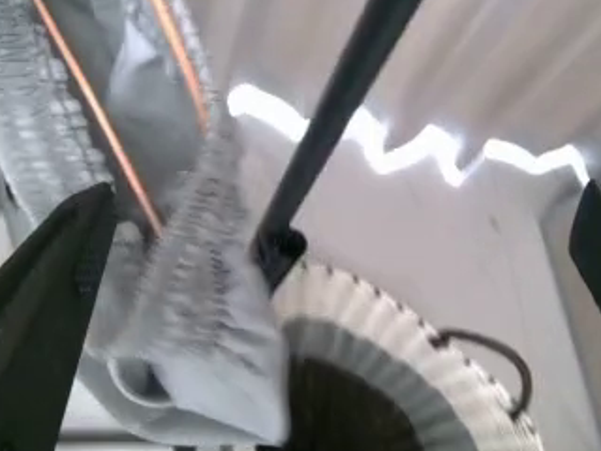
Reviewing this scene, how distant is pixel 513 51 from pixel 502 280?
0.55 m

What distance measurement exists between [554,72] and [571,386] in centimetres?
70.6

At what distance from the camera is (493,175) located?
160.9 centimetres

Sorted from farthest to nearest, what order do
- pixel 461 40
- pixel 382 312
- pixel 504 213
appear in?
1. pixel 504 213
2. pixel 461 40
3. pixel 382 312

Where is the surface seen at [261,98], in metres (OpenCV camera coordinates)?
(-0.083, -0.276, 1.313)

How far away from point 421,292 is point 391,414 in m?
0.38

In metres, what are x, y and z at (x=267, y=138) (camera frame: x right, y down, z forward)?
(-0.075, -0.202, 1.399)

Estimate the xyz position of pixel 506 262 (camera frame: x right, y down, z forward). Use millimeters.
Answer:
(506, 88, 1499)

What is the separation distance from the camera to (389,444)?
3.513 feet

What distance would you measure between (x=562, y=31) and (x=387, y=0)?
1.08 m

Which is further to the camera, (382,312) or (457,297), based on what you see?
(457,297)

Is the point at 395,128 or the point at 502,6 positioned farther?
the point at 395,128

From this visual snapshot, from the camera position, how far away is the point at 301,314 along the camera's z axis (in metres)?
0.88

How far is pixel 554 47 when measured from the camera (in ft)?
3.92

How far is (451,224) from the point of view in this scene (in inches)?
59.08

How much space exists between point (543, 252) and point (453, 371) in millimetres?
792

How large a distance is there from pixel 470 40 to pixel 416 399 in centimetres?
67.6

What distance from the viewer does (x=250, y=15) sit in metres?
1.08

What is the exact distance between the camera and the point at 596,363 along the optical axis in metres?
1.42

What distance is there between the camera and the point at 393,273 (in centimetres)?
138.7

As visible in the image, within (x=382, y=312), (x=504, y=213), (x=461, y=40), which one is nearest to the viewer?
(x=382, y=312)

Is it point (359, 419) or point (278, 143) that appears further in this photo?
point (278, 143)

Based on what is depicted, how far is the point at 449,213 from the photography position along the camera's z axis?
1.51m
